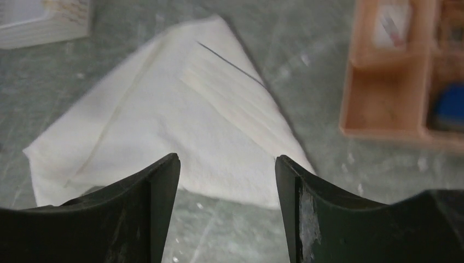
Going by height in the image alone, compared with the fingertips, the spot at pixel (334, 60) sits higher.
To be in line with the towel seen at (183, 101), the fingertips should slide 83 mm to the left.
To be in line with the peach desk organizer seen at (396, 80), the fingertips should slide 201 mm to the right.
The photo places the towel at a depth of 391 mm.
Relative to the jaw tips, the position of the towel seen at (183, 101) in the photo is higher.
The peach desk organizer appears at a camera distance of 287 mm.
